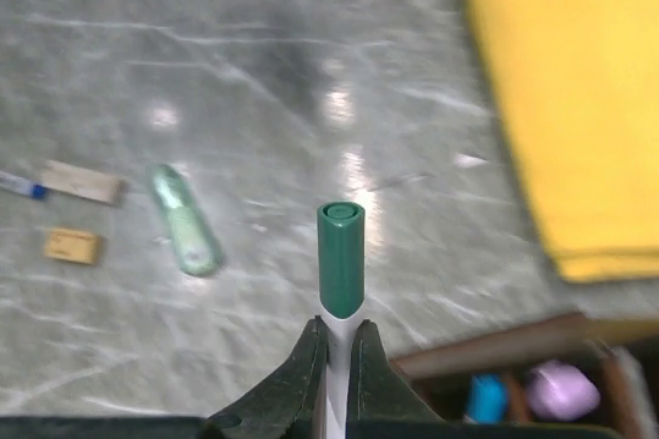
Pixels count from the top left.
How long is the tan eraser block near <66, 245> from one end to the other? Roughly is fine.
=> ~4 cm
Of the tan eraser block near <66, 245> and the green-capped marker near <341, 219>, which lies nearer to the camera?
=> The green-capped marker
will need to grip the tan eraser block near <66, 245>, how wide is it
Roughly is fine.
=> ~2 cm
How far apart, point to point, are the tan eraser block near <66, 245> and the green-capped marker near <341, 219>? Roughly is fine.
=> ~30 cm
